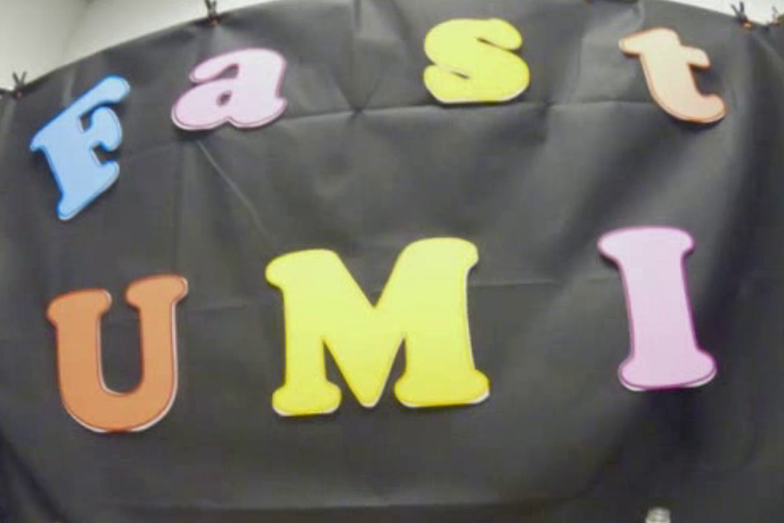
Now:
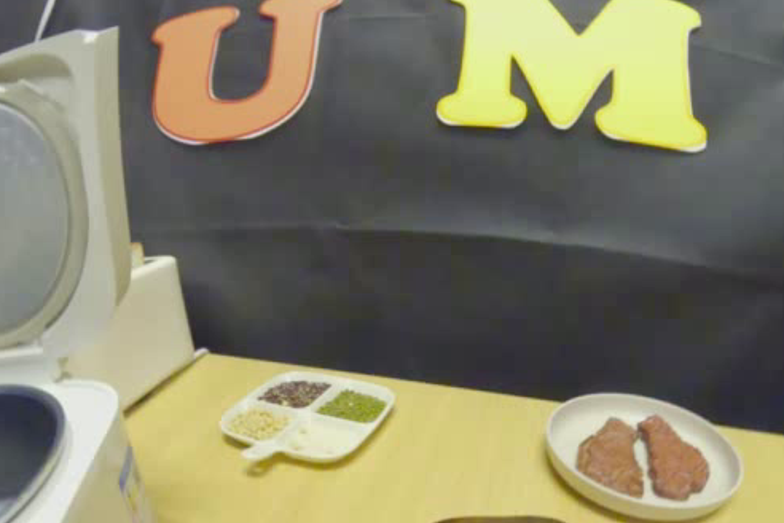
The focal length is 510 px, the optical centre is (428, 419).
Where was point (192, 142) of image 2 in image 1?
[97, 430]
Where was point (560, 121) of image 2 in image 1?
[367, 400]
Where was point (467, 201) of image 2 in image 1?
[307, 477]
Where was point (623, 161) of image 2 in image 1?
[425, 422]
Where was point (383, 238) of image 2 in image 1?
[252, 510]
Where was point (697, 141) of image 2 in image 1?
[480, 391]
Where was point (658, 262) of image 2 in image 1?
[462, 500]
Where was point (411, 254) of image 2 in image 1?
[275, 520]
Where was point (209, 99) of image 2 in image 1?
[102, 389]
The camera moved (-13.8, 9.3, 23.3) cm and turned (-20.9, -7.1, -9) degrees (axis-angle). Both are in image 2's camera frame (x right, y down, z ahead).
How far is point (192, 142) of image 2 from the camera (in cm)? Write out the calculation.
Same point in image 1: (97, 430)
Lens distortion: too large to triangulate
Depth by eye ≈ 58.7 cm
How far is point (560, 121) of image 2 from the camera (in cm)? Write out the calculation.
Same point in image 1: (367, 400)
Lens distortion: too large to triangulate
Depth by eye ≈ 53.1 cm
